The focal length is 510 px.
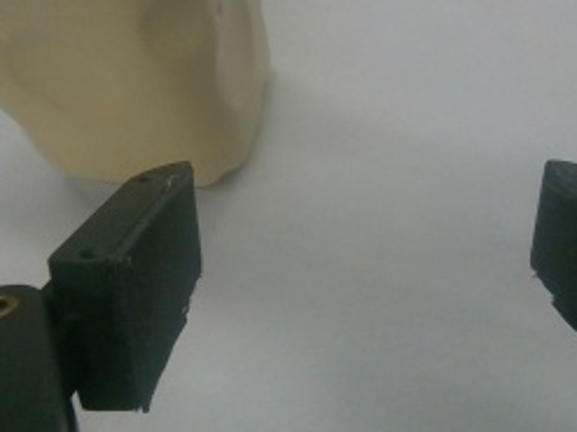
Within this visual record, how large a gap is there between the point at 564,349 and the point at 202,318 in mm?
116

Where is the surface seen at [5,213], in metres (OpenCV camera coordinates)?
(-0.108, -0.001, 0.204)

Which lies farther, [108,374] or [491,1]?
[491,1]

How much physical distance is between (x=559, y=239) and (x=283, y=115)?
0.143m

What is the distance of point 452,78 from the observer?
0.217 m

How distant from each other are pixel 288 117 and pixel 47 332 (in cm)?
16.0

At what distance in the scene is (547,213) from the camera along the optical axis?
0.093 meters

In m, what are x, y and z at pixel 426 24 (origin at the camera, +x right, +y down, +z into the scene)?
(0.066, -0.092, 0.236)

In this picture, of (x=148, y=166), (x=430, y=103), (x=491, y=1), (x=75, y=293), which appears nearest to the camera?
(x=75, y=293)

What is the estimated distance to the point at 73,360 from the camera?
0.247ft

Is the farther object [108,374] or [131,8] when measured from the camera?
[131,8]

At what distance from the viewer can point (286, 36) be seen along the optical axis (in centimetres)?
24.2

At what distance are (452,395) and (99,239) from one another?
0.385 feet

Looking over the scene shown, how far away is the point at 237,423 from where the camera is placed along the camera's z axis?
15.4cm

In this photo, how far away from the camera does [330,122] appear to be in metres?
0.211

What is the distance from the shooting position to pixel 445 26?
0.769 feet

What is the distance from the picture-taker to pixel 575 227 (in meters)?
0.085

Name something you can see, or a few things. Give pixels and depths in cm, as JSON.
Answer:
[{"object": "cup", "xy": [103, 38], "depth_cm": 13.2}]
